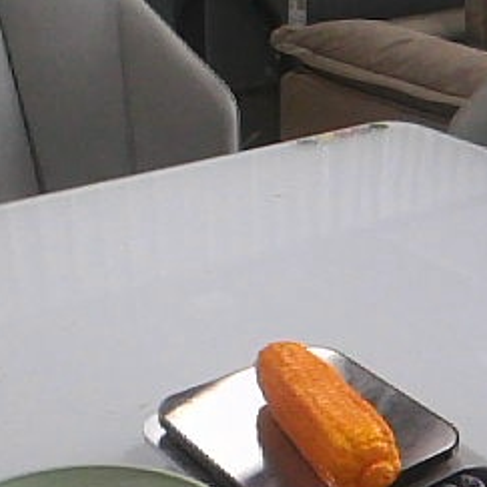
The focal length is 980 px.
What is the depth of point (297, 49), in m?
2.099
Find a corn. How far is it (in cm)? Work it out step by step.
Location: (337, 429)
Opposite edges: (295, 444), (356, 392)
Size in pixels = √((356 − 295)² + (444 − 392)²) = 80 px
True size ≈ 4.3 cm
Depth = focal length × true size ÷ size in pixels = 980 × 4.3 ÷ 80 = 52.7 cm
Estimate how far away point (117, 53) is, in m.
1.293
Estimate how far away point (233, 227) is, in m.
0.930
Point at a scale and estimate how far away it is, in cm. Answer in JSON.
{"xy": [217, 429], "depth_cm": 56.5}
